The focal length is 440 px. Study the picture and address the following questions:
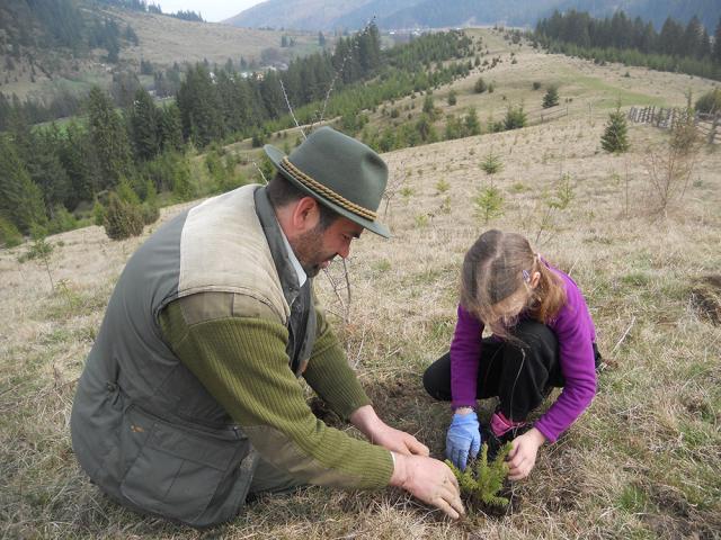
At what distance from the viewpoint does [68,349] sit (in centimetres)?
379

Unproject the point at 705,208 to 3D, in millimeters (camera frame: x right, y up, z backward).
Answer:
(6428, 1143, -8242)

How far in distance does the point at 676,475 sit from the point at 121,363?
7.39ft

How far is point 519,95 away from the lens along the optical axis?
166ft

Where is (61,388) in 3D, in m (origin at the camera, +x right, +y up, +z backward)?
(-2.02, -0.80, -2.98)

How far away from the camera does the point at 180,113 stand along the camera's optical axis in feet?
187

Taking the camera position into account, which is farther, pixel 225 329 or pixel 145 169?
pixel 145 169

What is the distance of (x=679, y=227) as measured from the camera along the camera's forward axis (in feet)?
21.5

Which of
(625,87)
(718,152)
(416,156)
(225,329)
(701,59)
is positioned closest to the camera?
(225,329)

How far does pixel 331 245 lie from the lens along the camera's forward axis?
1.62 metres

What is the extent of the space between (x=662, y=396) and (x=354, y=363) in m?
1.74

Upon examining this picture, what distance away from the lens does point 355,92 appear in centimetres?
6106

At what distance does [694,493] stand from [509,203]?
31.4 ft

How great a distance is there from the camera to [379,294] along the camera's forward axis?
4199mm

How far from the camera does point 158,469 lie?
1.62 metres

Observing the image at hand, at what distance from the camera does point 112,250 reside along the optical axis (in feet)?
45.6

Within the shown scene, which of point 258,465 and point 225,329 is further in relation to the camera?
point 258,465

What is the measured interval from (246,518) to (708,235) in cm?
634

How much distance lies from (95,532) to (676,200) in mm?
9708

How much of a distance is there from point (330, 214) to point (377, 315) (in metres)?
2.16

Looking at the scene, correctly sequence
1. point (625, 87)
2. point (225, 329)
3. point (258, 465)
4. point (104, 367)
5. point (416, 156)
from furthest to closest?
point (625, 87) → point (416, 156) → point (258, 465) → point (104, 367) → point (225, 329)

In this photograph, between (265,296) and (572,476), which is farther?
(572,476)

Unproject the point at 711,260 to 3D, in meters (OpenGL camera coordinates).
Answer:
(3.42, 0.09, -4.31)
